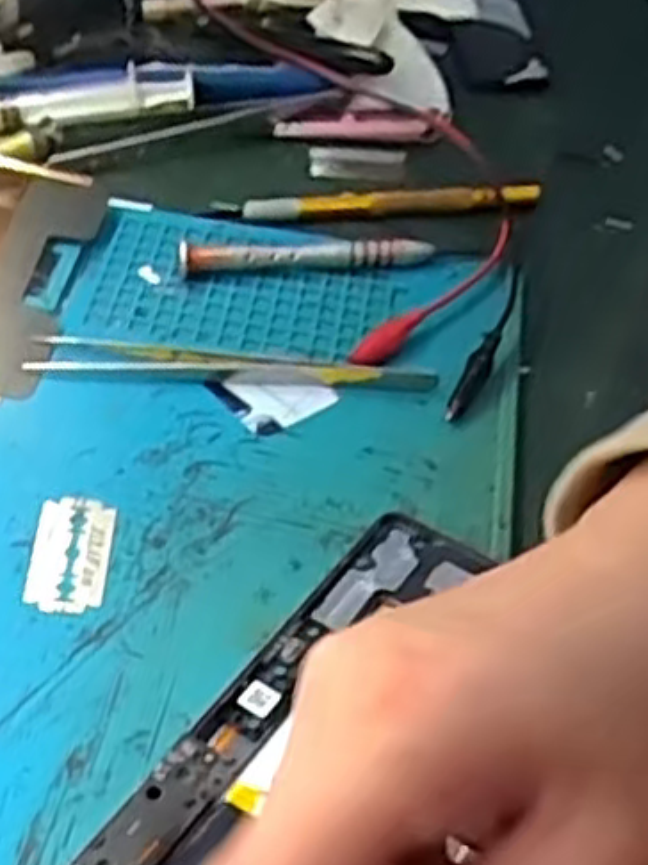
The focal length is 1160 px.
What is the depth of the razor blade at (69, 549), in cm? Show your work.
Opposite edges: (82, 497), (58, 615)
Actual size across the view ≈ 3.5 cm
Apparent size = √((82 - 58)² + (615 - 497)²) = 120 px
Distance = focal length × actual size / apparent size = 1160 × 3.5 / 120 = 33.8 cm
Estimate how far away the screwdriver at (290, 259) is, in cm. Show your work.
Opposite edges: (177, 259), (434, 256)
Actual size across the view ≈ 9.4 cm
Apparent size = √((434 - 177)² + (259 - 256)²) = 257 px
Distance = focal length × actual size / apparent size = 1160 × 9.4 / 257 = 42.4 cm
